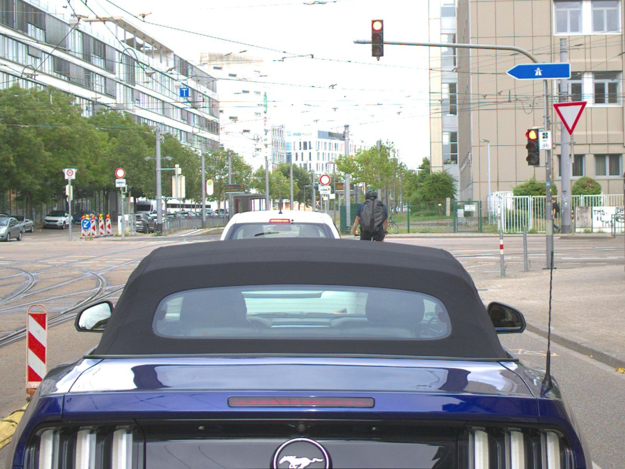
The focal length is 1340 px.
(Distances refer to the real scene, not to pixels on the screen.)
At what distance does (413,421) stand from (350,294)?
3.33 feet

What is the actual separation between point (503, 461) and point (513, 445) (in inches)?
3.8

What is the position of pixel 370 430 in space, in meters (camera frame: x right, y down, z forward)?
(0.15, 0.52, 3.58)

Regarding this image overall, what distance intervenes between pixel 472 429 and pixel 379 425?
0.26 meters

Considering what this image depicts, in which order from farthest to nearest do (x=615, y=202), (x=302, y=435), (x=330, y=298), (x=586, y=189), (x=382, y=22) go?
(x=586, y=189) → (x=615, y=202) → (x=382, y=22) → (x=330, y=298) → (x=302, y=435)

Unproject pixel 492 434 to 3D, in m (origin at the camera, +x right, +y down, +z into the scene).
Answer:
(0.49, 0.54, 3.62)

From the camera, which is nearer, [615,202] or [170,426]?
[170,426]

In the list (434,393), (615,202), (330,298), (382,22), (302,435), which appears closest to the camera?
(302,435)

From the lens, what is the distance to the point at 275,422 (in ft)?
12.0

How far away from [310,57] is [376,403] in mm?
30337

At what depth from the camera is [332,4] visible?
2736 centimetres

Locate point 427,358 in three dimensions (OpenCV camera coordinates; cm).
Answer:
(36, 39, 422)

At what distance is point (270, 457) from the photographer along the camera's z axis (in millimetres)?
3695

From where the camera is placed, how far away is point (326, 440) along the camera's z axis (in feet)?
11.6

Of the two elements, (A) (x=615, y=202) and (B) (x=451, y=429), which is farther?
(A) (x=615, y=202)

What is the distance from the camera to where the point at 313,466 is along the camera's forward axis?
11.6ft

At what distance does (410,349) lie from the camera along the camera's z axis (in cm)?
461

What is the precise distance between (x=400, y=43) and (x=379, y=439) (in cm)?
2651

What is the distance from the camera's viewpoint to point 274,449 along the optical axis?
3.61 metres

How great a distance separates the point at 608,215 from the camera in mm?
68504

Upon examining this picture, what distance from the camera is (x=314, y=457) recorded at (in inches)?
140

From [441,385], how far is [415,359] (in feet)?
0.76
